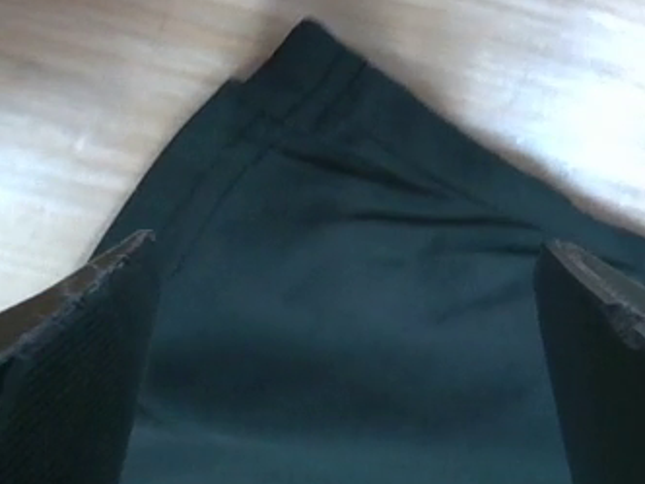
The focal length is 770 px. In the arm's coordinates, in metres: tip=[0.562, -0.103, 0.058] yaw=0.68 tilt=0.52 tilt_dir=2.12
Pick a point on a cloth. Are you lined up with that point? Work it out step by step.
Cloth: at (344, 448)
Spot straight below the gripper: (343, 179)
Error right in the image ~ 0.000 m
Error up in the image ~ -0.084 m
Image right, in the arm's axes = (cos(yaw), sin(yaw)) = (cos(0.68), sin(0.68)) = (0.778, 0.629)
Image up, in the arm's axes = (-sin(yaw), cos(yaw)) = (-0.629, 0.778)
Move = error right * image right + error up * image up = 0.000 * (0.778, 0.629) + (-0.084) * (-0.629, 0.778) = (0.053, -0.065) m
New position = tip + move = (0.562, -0.103) + (0.053, -0.065) = (0.615, -0.168) m
Distance to move = sqrt(0.053**2 + (-0.065)**2) = 0.084 m
Lined up (within 0.02 m)? 0.084 >= 0.02, so no
